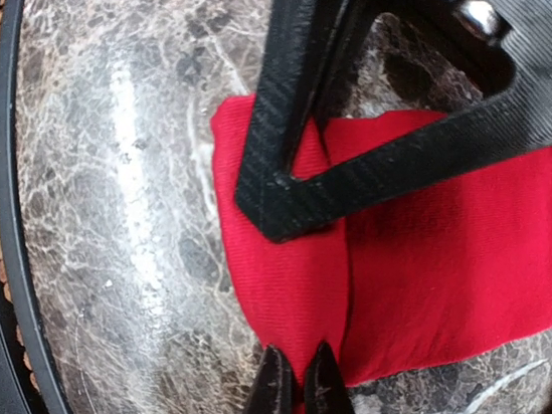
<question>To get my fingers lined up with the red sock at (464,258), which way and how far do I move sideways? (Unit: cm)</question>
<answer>About 5.3cm to the right, I think.</answer>
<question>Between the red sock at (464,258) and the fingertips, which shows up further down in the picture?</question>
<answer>In the picture, the fingertips appear further down.</answer>
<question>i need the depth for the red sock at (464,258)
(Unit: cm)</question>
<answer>Its depth is about 10.0cm.</answer>
